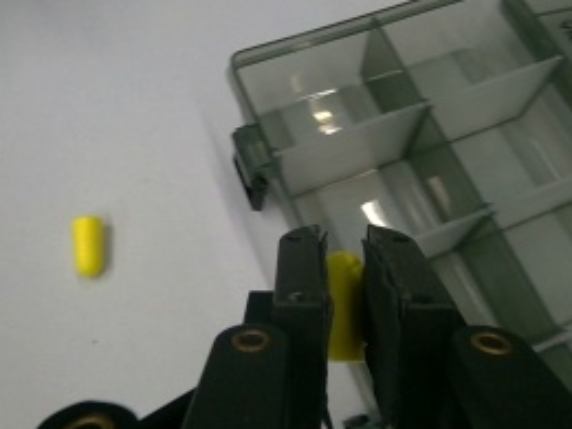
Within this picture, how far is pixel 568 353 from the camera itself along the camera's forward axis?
149 mm

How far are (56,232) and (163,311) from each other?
2.44 inches

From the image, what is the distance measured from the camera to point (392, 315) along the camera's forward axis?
73 millimetres

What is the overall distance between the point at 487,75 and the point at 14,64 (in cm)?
24.1

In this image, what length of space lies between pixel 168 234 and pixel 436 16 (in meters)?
0.15

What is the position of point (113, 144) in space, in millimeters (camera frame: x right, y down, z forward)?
(-82, -33, 229)

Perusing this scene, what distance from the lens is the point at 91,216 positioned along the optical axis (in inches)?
8.00

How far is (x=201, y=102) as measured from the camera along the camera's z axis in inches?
9.36

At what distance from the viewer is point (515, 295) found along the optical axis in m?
0.17

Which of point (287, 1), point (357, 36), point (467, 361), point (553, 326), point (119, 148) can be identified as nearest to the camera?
point (467, 361)

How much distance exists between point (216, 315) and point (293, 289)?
4.98 inches

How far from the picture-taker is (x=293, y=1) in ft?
0.86

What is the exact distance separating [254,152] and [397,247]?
0.11 meters

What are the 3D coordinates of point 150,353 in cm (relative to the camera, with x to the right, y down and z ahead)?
(-5.4, 5.6, 19.1)

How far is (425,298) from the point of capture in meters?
0.07

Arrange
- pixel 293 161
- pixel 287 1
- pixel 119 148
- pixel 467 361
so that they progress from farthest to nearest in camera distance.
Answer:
1. pixel 287 1
2. pixel 119 148
3. pixel 293 161
4. pixel 467 361

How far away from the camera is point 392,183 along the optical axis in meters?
0.22

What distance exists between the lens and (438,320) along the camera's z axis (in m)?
0.07

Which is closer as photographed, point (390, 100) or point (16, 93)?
point (390, 100)

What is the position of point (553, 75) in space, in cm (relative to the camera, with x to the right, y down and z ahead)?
(11.5, -5.9, 20.4)

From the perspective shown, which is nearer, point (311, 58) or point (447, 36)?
point (311, 58)

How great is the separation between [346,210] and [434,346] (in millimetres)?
145
